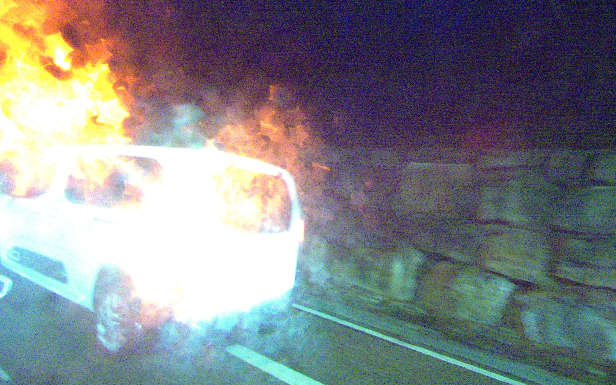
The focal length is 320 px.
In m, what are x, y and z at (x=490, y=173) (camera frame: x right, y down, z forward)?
(2.77, -0.41, 4.85)

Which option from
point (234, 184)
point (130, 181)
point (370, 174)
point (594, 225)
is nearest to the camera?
point (234, 184)

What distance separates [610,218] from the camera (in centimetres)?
400

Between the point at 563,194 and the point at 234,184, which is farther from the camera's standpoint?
the point at 563,194

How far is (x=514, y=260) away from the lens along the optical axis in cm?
440

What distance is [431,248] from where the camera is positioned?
16.2 feet

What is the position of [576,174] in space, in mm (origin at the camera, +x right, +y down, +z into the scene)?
(3591, -341, 4260)

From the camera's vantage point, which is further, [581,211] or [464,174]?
[464,174]

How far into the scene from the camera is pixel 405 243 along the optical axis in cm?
530

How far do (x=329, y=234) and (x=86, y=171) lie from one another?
3840mm

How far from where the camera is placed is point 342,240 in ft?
19.0

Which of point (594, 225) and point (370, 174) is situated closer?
point (594, 225)

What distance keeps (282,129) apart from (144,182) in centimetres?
897

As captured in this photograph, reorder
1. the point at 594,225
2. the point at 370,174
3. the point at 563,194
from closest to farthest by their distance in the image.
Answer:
the point at 594,225 → the point at 563,194 → the point at 370,174

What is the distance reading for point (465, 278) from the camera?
14.9 feet

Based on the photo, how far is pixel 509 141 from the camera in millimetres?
7740

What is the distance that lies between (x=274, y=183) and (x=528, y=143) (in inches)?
280

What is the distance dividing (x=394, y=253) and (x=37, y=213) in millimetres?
4735

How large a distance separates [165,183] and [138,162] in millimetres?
493

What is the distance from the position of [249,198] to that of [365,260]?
315 cm

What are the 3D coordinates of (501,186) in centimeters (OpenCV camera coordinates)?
(280, -21, 462)

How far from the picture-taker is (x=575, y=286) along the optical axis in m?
4.13

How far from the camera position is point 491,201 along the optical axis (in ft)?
15.3
